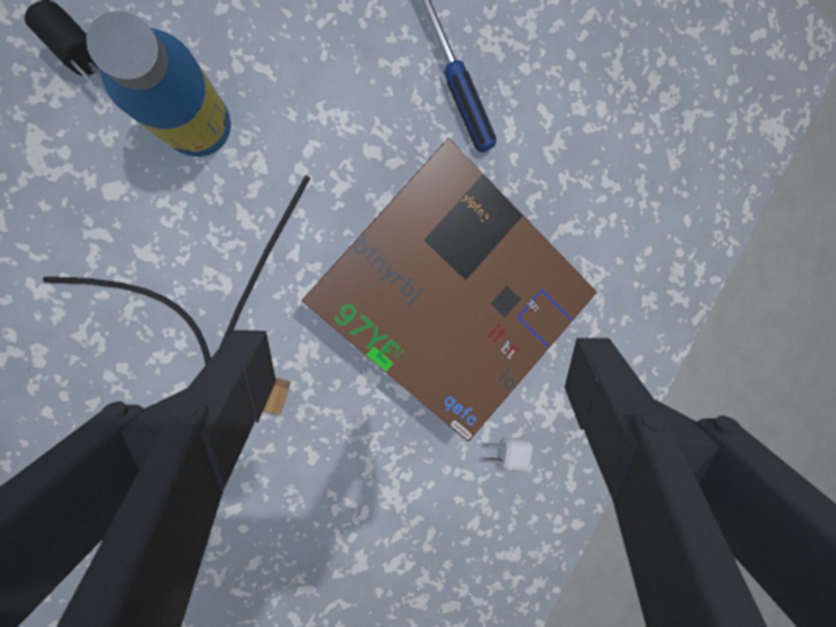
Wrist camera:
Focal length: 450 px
fingertips → the bottle (cm): 20.9
the block located at [277, 397] or the charger located at [62, 37] nearest fingertips: block
the screwdriver approach-axis distance ahead of gripper (cm): 27.1
TCP lateral offset to the screwdriver (cm; count left as positive): -2.7
the box located at [452, 291] from gripper fingertips (cm): 19.6
side offset from the gripper to the charger located at [512, 453] (cm; use signs: + is left): -7.5
fingertips to the charger located at [512, 453] along approach axis (cm): 15.1
gripper approach offset of pixel [263, 608] (cm): 7.6
